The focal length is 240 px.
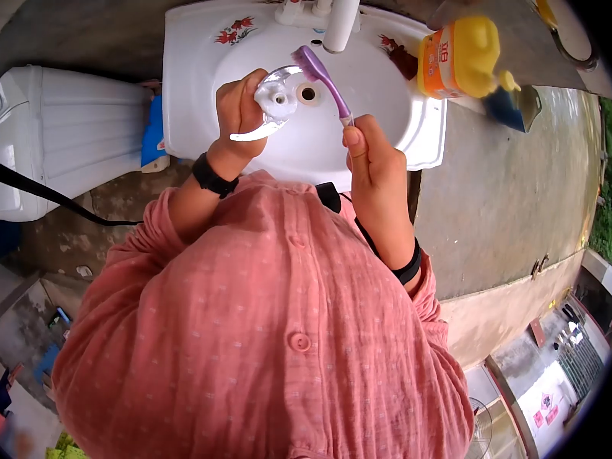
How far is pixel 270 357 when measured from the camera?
147 mm

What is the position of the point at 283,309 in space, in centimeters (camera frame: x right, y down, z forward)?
(-1.6, 6.1, 17.2)

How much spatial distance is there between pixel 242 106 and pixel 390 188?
14.4cm

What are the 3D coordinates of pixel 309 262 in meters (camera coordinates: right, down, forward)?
(0.003, 0.029, 0.201)

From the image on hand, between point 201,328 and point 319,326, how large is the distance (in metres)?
0.09

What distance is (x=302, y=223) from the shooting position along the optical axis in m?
0.25

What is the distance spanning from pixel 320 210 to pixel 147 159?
851 mm

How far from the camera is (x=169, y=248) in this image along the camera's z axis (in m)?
0.25

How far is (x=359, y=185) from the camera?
0.672 feet

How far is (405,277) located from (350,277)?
8.6 cm

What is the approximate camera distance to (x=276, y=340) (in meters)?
0.16

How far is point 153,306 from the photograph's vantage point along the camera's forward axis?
14.7 cm

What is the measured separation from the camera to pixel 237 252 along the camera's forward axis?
7.24 inches

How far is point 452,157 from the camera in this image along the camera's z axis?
3.681 ft

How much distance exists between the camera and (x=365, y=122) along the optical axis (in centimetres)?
18.7

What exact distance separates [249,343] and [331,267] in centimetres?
9.7

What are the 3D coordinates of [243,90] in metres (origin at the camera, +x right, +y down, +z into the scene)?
(-0.050, -0.116, 0.166)
